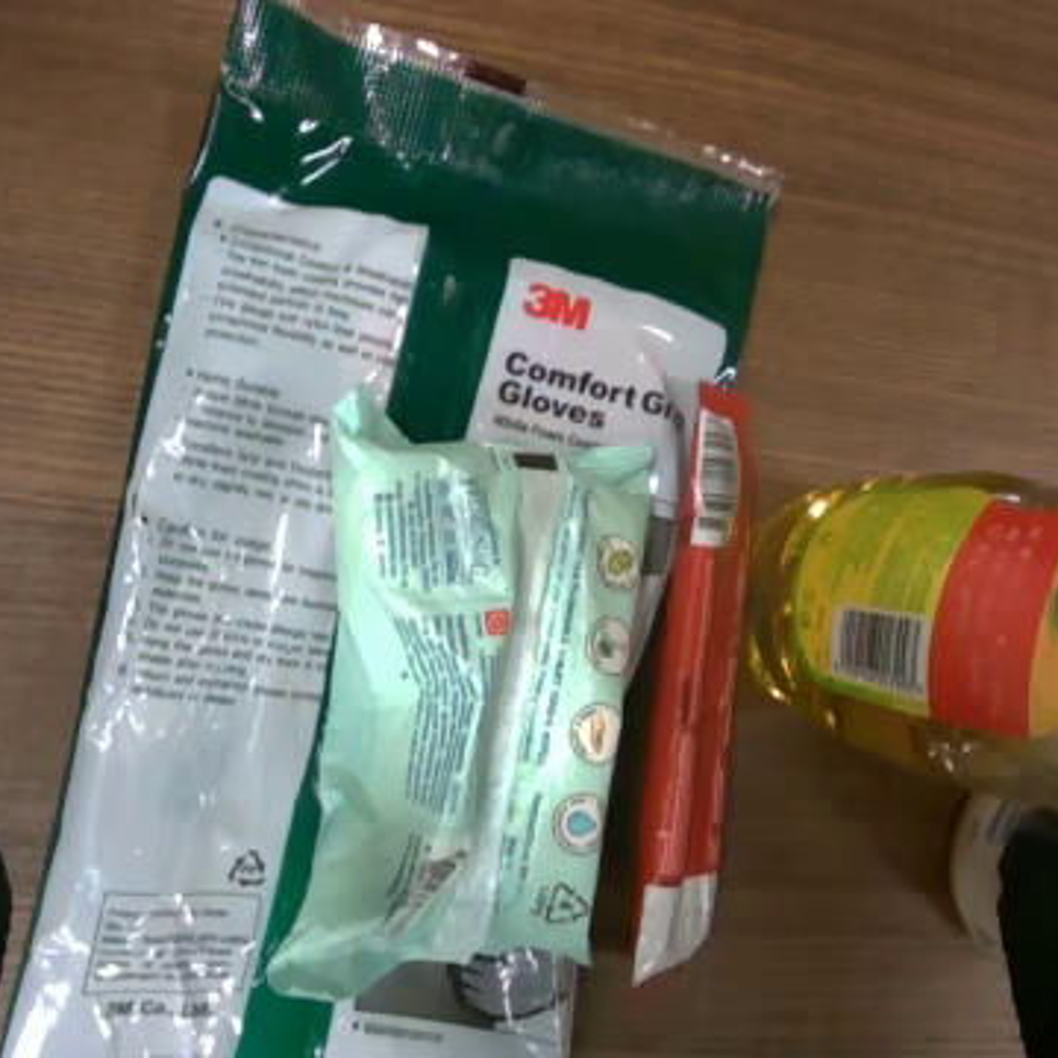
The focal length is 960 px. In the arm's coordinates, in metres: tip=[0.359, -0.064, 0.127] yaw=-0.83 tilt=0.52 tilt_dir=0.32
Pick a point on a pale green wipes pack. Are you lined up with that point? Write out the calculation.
Pale green wipes pack: at (492, 533)
Going straight down, the gripper lands at: (385, 699)
Gap right in the picture ~ 0.020 m
Gap up in the picture ~ 0.035 m
Picture right, in the arm's axes = (cos(yaw), sin(yaw)) = (cos(-0.83), sin(-0.83)) = (0.675, -0.738)
Picture up, in the arm's axes = (-sin(yaw), cos(yaw)) = (0.738, 0.675)
Move = gap right * picture right + gap up * picture up = 0.020 * (0.675, -0.738) + 0.035 * (0.738, 0.675) = (0.039, 0.009) m
New position = tip + move = (0.359, -0.064) + (0.039, 0.009) = (0.398, -0.055) m
Length of the move = sqrt(0.039**2 + 0.009**2) = 0.040 m
Lined up (within 0.02 m)? 0.040 >= 0.02, so no
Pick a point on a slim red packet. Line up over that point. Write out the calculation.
Slim red packet: at (683, 806)
Going straight down, the gripper lands at: (385, 699)
Gap right in the picture ~ 0.074 m
Gap up in the picture ~ -0.031 m
Picture right, in the arm's axes = (cos(yaw), sin(yaw)) = (cos(-0.83), sin(-0.83)) = (0.675, -0.738)
Picture up, in the arm's axes = (-sin(yaw), cos(yaw)) = (0.738, 0.675)
Move = gap right * picture right + gap up * picture up = 0.074 * (0.675, -0.738) + (-0.031) * (0.738, 0.675) = (0.027, -0.076) m
New position = tip + move = (0.359, -0.064) + (0.027, -0.076) = (0.386, -0.140) m
Length of the move = sqrt(0.027**2 + (-0.076)**2) = 0.081 m
Lined up to begin with (within 0.02 m)? 0.081 >= 0.02, so no
